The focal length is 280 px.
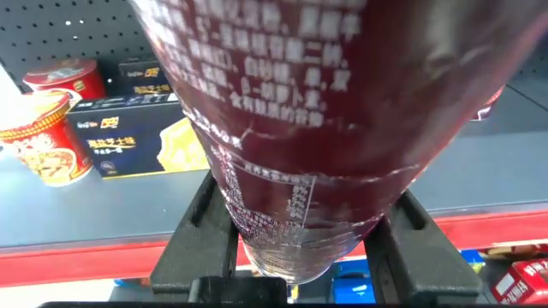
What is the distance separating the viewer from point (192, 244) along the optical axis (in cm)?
7.7

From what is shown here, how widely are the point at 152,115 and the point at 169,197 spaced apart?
10.0cm

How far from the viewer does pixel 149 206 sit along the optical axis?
333mm

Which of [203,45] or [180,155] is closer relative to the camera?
[203,45]

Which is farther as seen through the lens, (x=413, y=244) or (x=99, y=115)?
(x=99, y=115)

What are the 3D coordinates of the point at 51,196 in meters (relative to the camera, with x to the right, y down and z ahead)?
(-0.284, 0.050, 0.357)

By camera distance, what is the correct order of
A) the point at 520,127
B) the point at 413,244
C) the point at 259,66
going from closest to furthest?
the point at 259,66 < the point at 413,244 < the point at 520,127

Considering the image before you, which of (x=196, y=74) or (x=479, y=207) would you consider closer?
(x=196, y=74)

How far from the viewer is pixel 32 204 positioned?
0.347 meters

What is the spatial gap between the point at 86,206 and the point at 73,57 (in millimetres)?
263

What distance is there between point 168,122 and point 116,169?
0.351 ft

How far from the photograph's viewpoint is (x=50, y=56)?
445 millimetres

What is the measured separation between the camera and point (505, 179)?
1.136 feet

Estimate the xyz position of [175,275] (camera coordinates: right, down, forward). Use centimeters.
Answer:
(-2.4, 2.9, 6.9)

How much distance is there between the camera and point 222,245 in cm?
7.7

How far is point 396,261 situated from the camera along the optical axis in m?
0.076

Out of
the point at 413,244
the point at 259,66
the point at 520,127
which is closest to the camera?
the point at 259,66

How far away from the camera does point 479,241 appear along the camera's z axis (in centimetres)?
31.4

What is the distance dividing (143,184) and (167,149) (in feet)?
0.195

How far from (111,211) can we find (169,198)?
6.7 centimetres

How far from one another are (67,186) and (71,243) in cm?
10.0

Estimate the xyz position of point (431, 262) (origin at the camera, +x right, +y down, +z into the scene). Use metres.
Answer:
(0.040, 0.027, 0.072)

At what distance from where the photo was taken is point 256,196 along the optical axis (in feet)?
0.199
